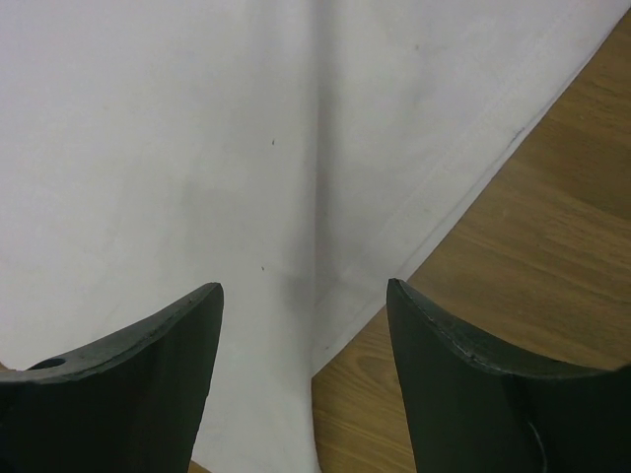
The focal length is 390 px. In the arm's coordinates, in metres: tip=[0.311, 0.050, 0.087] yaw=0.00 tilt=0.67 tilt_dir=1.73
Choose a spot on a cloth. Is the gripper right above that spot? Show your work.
Cloth: at (286, 152)
Spot straight below the gripper: (323, 250)
Offset right in the picture ≈ -0.018 m
Offset up in the picture ≈ 0.052 m
Picture right, in the arm's axes = (cos(yaw), sin(yaw)) = (cos(0.00), sin(0.00)) = (1.000, 0.000)
Picture up, in the arm's axes = (-sin(yaw), cos(yaw)) = (0.000, 1.000)
Move = offset right × picture right + offset up × picture up = -0.018 × (1.000, 0.000) + 0.052 × (0.000, 1.000) = (-0.018, 0.052) m
New position = tip + move = (0.311, 0.050) + (-0.018, 0.052) = (0.293, 0.102) m
Length of the move = √((-0.018)² + 0.052²) = 0.055 m
Lined up (within 0.02 m)? 0.055 ≥ 0.02, so no
